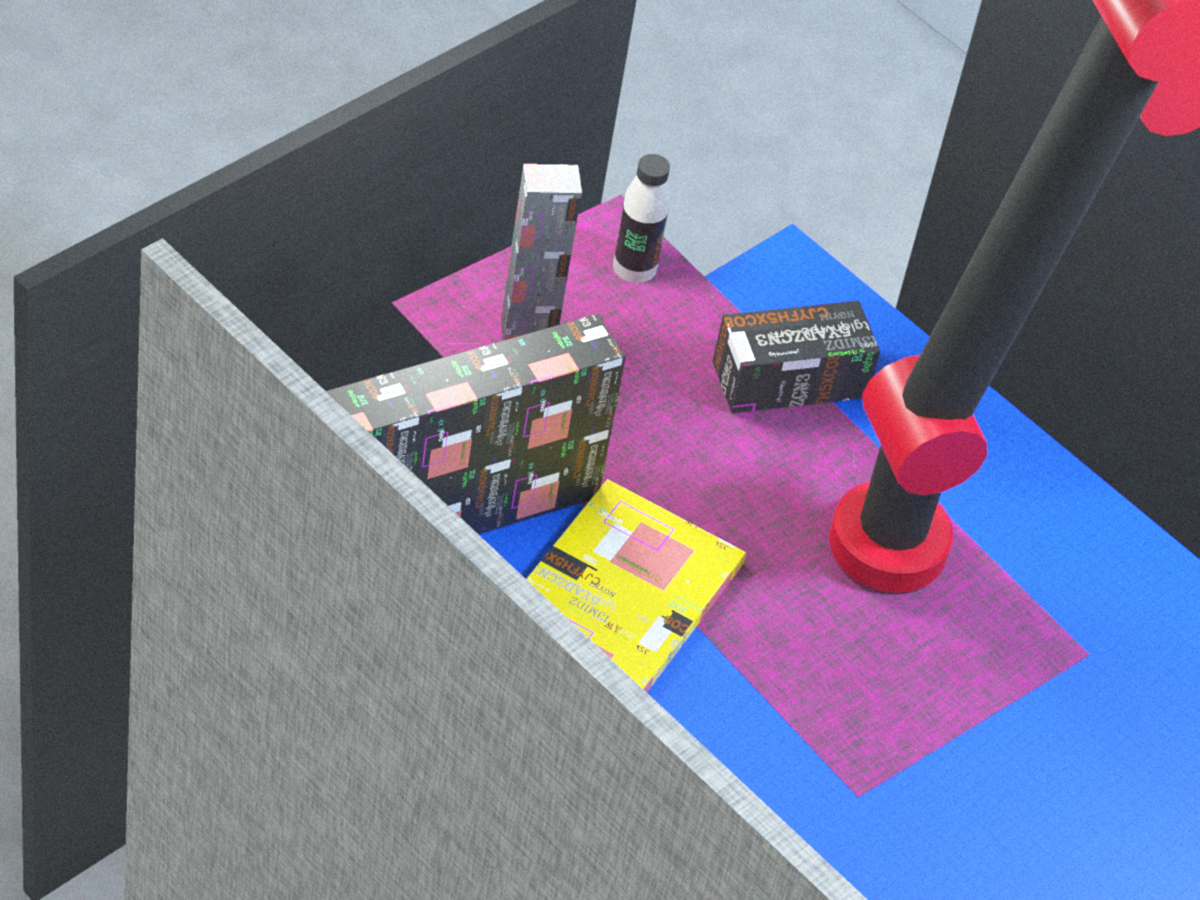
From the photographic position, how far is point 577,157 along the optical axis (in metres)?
3.348

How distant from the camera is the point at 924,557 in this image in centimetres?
288.4

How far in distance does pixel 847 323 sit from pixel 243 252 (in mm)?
565

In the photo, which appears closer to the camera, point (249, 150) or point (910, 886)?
point (910, 886)

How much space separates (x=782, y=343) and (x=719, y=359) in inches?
2.80

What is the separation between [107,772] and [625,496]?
0.842m

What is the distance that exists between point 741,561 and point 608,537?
0.120m

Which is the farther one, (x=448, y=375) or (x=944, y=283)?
(x=944, y=283)

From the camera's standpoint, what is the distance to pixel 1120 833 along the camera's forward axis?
2757 mm

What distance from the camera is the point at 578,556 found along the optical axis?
9.386ft

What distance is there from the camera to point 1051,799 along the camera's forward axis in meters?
2.771

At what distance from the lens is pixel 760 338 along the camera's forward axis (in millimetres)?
2991

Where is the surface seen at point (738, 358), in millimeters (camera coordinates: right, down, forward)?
(127, -84, 2975)

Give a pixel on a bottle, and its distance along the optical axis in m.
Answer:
(643, 221), 3.049 m

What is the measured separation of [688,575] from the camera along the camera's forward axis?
2.862 meters

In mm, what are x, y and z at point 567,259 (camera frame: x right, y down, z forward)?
(-30, -173, 2953)

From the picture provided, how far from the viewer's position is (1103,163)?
2.559 m

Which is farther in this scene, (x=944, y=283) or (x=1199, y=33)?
(x=944, y=283)

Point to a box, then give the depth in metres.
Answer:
(795, 356), 2.982 metres
